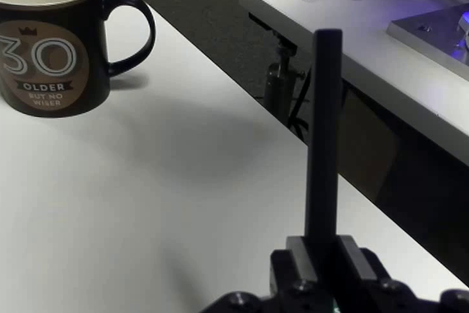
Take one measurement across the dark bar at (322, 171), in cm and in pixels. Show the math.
Actual size ~ 8.4 cm
Endpoints: (319, 256), (328, 28)
Size in the image = sqrt((328 - 319)**2 + (256 - 28)**2) = 228 px
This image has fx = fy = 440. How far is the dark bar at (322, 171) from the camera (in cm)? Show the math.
Distance = focal length * actual size / size in the image = 440 * 8.4 / 228 = 16.2 cm
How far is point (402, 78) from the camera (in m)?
0.417
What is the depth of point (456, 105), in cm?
39.3
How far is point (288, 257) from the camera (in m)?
0.151
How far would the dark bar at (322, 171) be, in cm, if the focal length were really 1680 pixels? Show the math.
Distance = focal length * actual size / size in the image = 1680 * 8.4 / 228 = 61.9 cm
